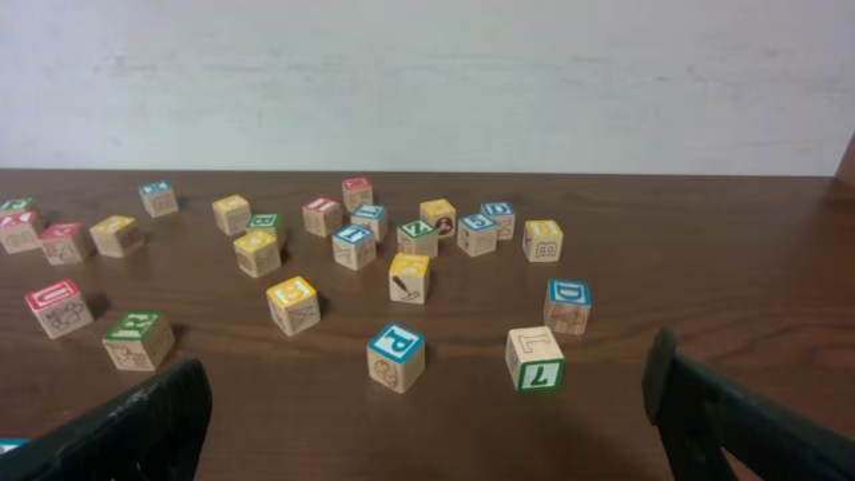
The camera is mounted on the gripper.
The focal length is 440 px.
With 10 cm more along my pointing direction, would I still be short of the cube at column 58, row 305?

Yes.

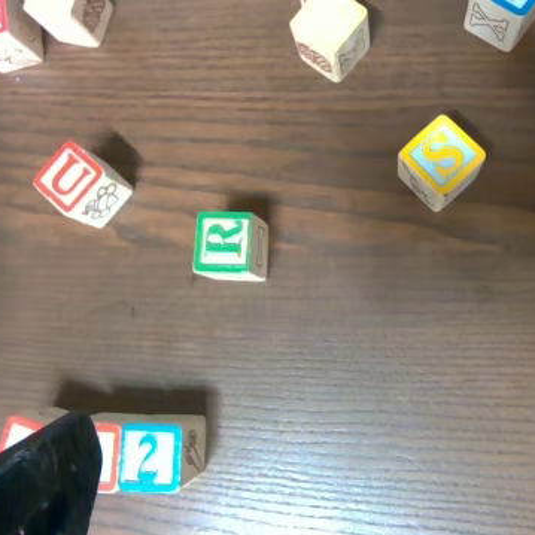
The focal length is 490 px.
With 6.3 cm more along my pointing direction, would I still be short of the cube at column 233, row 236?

Yes.

